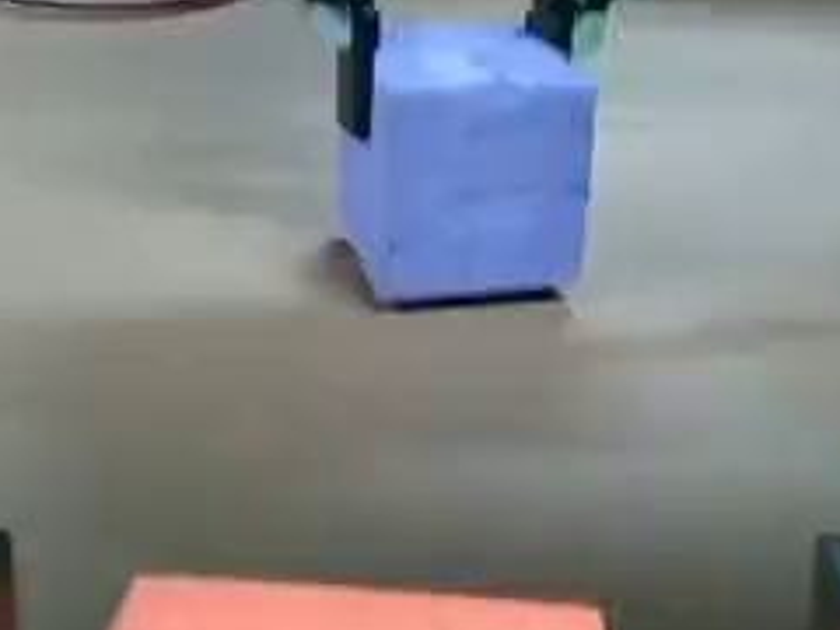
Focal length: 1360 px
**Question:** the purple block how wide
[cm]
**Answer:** 7.1 cm

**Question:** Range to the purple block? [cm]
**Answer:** 36.9 cm

